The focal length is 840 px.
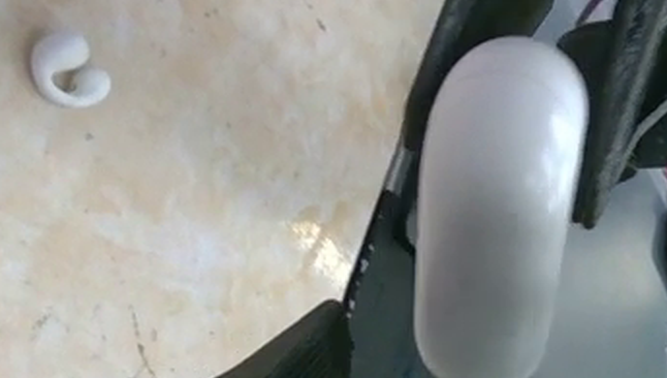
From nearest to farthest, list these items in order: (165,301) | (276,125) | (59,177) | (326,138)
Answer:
(59,177), (165,301), (276,125), (326,138)

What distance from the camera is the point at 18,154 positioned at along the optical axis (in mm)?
308

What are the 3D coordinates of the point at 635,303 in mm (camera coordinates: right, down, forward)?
(301, 115, 799)

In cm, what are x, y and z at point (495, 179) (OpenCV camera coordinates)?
(2.3, -0.1, 11.9)

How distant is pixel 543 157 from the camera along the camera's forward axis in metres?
0.118

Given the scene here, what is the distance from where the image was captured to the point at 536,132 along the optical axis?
117 mm

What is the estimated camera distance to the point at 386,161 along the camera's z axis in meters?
0.485

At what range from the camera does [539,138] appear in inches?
4.61

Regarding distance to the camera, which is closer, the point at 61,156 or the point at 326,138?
the point at 61,156

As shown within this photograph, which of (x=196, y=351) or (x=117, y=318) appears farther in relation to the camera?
(x=196, y=351)

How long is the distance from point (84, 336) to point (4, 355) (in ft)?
0.096

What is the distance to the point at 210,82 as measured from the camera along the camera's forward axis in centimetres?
38.3

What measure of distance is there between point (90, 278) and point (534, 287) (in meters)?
0.227

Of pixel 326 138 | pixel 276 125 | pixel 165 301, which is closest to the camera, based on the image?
pixel 165 301

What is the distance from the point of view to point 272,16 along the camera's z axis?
0.421 metres

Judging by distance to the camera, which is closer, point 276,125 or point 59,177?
point 59,177

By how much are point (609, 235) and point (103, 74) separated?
56.2 centimetres

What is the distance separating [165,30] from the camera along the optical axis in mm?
366

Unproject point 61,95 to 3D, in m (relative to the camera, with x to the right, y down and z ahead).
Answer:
(-0.091, -0.032, 0.317)

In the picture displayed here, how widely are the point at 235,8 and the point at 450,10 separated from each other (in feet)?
0.898

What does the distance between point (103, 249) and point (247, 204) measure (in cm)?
7.7

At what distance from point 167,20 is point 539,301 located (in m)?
0.271

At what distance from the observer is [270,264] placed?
0.398 meters
